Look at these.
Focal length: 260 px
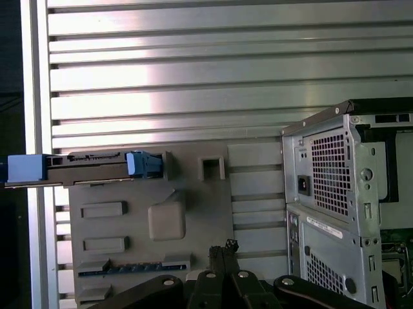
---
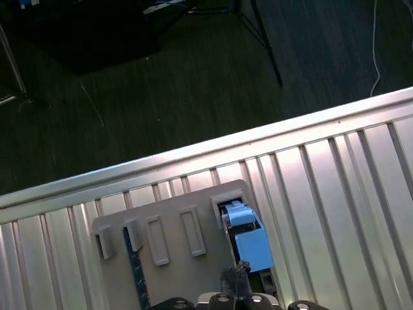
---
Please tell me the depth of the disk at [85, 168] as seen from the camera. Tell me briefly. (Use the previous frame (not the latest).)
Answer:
Looking through the camera, the disk at [85, 168] is about 7.8 inches away.
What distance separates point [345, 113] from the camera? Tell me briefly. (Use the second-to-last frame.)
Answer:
The camera sees point [345, 113] at a depth of 7.7 inches.
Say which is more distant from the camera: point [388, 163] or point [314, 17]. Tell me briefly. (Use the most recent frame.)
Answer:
Between point [314, 17] and point [388, 163], the one that lies farther from the camera is point [314, 17].
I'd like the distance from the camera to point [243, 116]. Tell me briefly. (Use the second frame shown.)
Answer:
Point [243, 116] appears at a camera distance of 43.5 inches.
